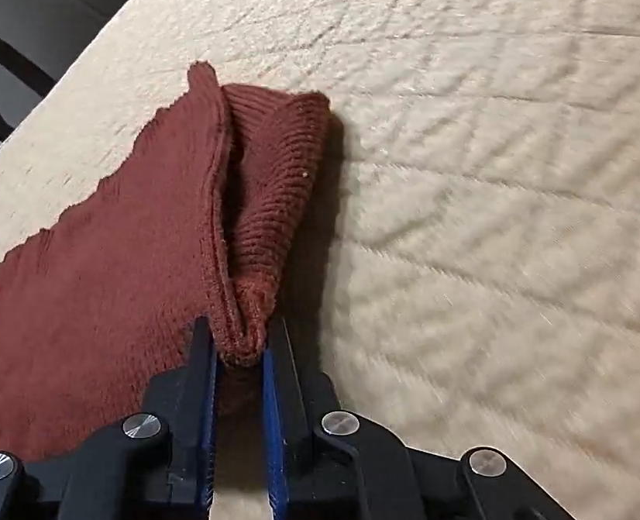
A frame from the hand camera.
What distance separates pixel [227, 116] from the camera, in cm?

about 19.5 centimeters

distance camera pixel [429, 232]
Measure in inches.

about 5.6 inches

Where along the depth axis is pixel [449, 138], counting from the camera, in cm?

about 15.0 centimeters

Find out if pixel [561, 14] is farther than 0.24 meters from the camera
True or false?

false

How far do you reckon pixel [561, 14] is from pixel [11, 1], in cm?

about 120.7 centimeters

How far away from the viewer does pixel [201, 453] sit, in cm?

about 7.5 centimeters

